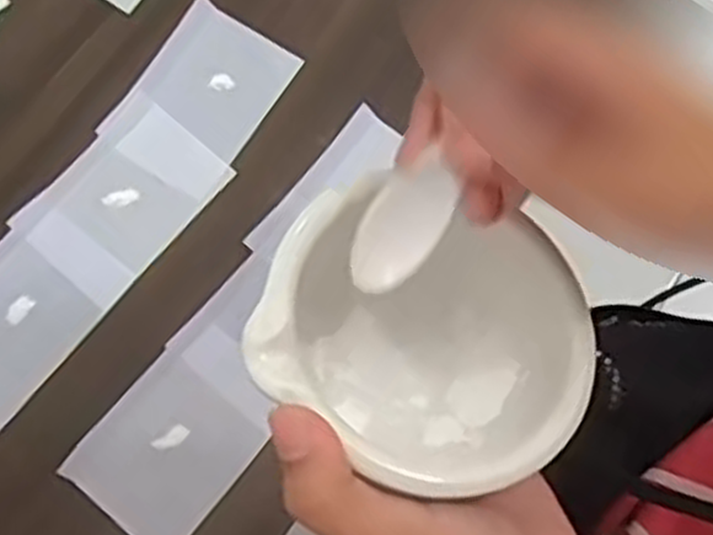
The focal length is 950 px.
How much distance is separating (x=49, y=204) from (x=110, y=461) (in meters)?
0.155

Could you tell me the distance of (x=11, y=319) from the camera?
554 mm

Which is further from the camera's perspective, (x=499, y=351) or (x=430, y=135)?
(x=499, y=351)

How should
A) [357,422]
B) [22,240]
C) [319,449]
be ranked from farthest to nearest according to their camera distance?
[22,240]
[357,422]
[319,449]

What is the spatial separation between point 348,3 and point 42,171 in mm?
214

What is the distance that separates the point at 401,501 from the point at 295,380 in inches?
1.65

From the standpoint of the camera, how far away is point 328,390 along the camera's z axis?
11.56 inches

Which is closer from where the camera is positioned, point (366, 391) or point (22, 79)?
point (366, 391)

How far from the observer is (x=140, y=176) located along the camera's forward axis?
570 millimetres

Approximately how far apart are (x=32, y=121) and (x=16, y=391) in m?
0.163

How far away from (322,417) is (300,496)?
0.020 meters

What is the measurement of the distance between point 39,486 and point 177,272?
135 millimetres

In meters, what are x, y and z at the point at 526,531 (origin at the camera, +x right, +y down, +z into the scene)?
(0.049, 0.076, 0.274)

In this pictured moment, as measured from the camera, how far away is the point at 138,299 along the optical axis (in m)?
0.554

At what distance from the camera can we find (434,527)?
0.251 metres

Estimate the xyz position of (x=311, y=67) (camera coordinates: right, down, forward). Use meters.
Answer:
(-0.028, -0.124, 0.583)

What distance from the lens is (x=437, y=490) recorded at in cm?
25.4

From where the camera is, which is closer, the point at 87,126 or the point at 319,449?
the point at 319,449

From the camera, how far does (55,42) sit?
59.9 centimetres

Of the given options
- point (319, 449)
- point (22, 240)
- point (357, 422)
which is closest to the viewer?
point (319, 449)

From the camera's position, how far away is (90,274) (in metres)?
0.558

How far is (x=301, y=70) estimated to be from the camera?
0.583 m

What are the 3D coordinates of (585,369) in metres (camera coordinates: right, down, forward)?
(0.067, 0.030, 0.277)
